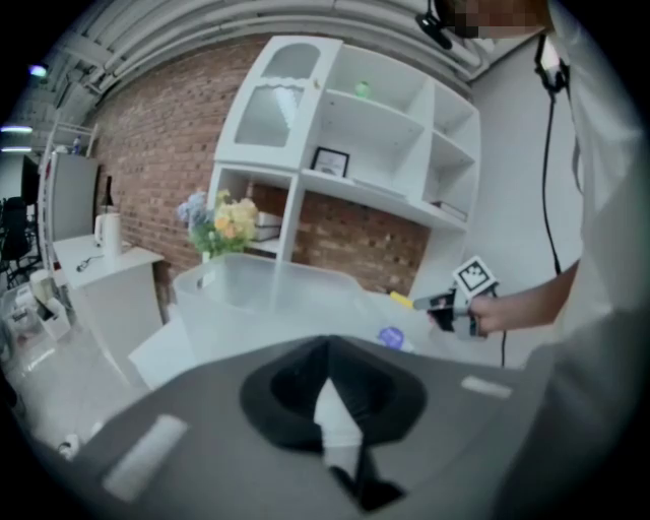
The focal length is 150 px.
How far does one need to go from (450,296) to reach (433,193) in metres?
0.69

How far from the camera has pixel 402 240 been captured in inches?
31.82

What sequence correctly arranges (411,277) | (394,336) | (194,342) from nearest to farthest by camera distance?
(194,342) → (394,336) → (411,277)

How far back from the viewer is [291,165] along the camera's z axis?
1.322 ft

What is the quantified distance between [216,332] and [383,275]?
0.83 metres

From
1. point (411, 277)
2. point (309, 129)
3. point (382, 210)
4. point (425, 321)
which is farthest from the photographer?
point (411, 277)

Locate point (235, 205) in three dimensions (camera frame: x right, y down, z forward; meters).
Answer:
(-0.265, -0.162, 0.390)

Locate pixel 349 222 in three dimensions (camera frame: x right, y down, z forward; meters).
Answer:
(0.120, -0.201, 0.772)

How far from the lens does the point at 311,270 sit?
1.440 feet

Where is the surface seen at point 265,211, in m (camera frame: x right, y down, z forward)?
(-0.315, -0.257, 0.736)

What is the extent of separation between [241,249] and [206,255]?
0.20m

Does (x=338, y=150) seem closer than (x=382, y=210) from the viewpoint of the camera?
Yes

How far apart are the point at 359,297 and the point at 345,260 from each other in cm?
47.1

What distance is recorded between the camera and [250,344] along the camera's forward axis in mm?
205

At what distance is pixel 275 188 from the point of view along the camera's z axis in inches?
27.97

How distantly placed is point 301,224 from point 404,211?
49.3 cm

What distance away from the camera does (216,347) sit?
0.676 ft

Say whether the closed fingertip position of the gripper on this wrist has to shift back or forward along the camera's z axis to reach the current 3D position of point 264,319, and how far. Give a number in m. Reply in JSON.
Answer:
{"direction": "forward", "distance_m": 0.078}

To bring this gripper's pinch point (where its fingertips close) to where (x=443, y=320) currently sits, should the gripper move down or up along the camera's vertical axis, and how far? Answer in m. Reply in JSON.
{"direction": "down", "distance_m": 0.087}

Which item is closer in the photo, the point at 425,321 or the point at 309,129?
the point at 309,129

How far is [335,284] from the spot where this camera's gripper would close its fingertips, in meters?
0.34

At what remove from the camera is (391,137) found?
0.54 meters

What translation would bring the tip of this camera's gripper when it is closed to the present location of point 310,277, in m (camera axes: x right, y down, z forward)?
(-0.056, -0.006, 0.334)

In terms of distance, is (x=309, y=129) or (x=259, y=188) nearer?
(x=309, y=129)

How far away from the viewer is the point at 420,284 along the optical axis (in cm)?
74.7

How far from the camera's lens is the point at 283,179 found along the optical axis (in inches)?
18.69

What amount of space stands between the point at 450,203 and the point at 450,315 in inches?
23.81
